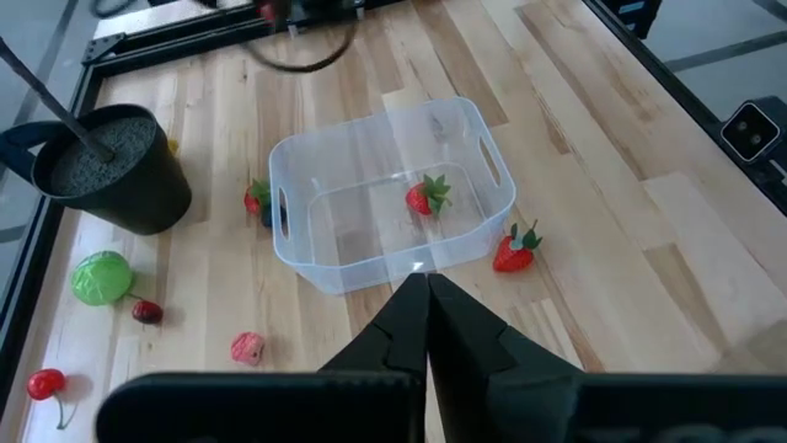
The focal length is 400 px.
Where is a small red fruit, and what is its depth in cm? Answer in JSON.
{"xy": [149, 313], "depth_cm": 36.3}
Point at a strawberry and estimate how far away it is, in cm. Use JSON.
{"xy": [514, 250], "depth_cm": 34.7}
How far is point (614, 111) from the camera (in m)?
0.438
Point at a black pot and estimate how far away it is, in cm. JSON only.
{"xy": [143, 202], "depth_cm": 38.5}
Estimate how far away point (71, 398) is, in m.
0.344
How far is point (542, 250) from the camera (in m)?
0.362
